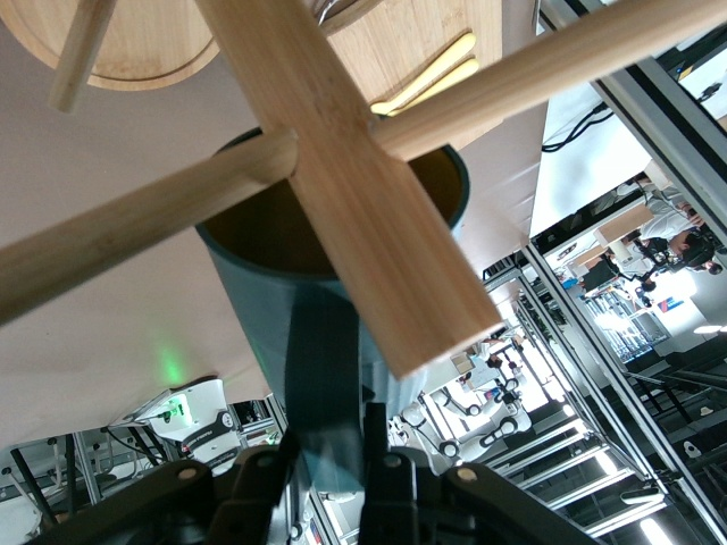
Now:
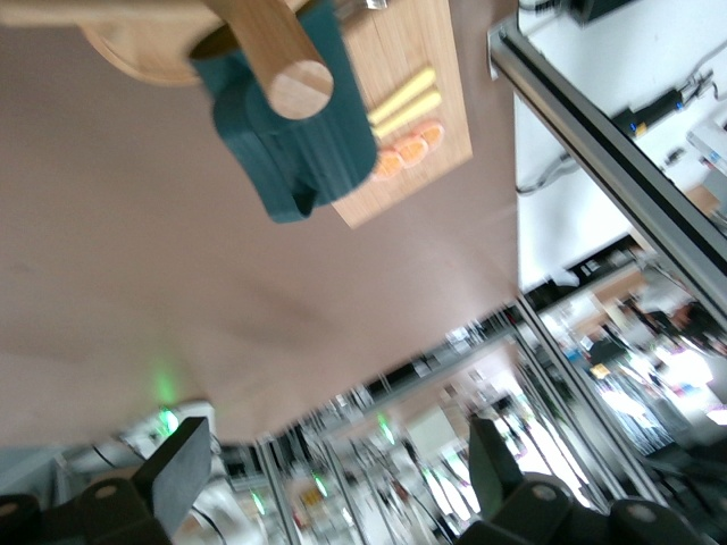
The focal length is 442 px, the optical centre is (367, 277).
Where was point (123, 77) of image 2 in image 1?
[86, 86]
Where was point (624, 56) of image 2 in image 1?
out of view
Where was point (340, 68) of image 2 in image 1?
moved
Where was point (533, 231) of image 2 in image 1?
[551, 183]
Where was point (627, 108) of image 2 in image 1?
[674, 47]
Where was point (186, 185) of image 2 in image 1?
hidden
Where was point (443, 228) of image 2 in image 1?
hidden
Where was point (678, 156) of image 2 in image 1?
[716, 88]
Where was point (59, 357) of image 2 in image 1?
[57, 369]
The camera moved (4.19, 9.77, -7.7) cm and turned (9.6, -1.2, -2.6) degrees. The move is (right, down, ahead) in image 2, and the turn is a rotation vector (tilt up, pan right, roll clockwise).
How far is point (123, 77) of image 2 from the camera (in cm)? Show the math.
In image 1: (86, 86)
Lens distortion: small
Without the rotation = (86, 86) rotated by (-9.6, 1.2, 2.6) degrees = (121, 159)
Disparity in y = 159 - 77 = 82 px
Pixels from centre = 159 - 277 = -118 px
Depth = (focal length * move down - pixels from centre * move ahead) / disparity = (442 * 9.77 - (-118) * (-7.7)) / 82 = (4318.34 - 908.6) / 82 = 3409.74 / 82 = 41.6 cm
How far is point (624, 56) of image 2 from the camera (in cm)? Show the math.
In image 1: out of view, so can't triangulate
Depth ≈ 72.1 cm
